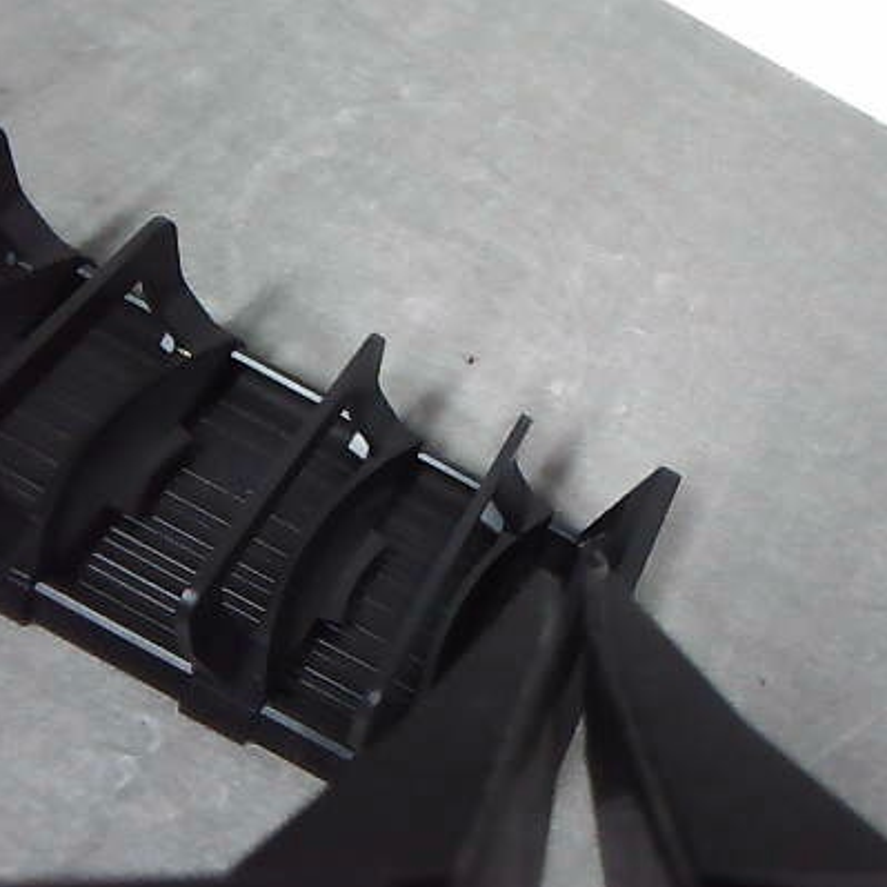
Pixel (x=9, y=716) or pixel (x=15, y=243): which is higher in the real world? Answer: pixel (x=15, y=243)
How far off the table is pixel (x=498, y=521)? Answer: 0.022 metres
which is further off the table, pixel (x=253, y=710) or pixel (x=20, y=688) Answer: pixel (x=253, y=710)
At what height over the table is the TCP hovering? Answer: 0.231 metres
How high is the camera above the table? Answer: 0.344 metres
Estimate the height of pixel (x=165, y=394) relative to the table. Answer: 0.025 metres
